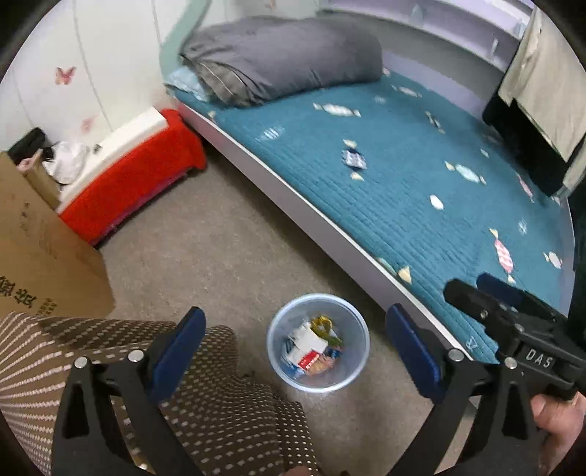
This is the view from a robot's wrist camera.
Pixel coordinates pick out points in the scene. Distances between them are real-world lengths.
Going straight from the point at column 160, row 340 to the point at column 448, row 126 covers 1.144 m.
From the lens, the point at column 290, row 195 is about 0.572 m away.
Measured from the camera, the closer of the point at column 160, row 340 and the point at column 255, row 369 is the point at column 160, row 340.
